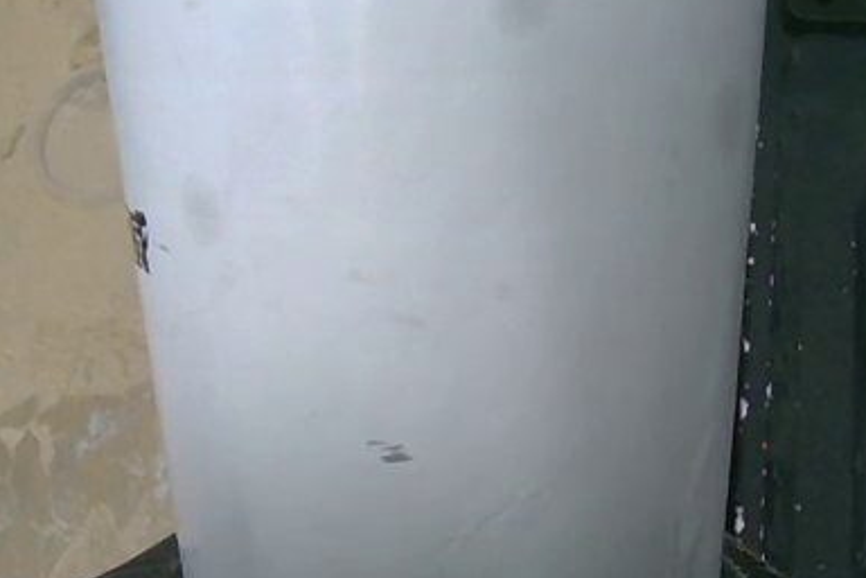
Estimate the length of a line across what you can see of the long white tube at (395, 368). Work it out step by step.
Physical span ≈ 5.4 cm
Endpoints: (156, 368), (734, 368)
Span in the image = 734 − 156 = 578 px
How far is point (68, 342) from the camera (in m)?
0.354
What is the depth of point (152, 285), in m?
0.077
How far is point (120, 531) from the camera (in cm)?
32.9
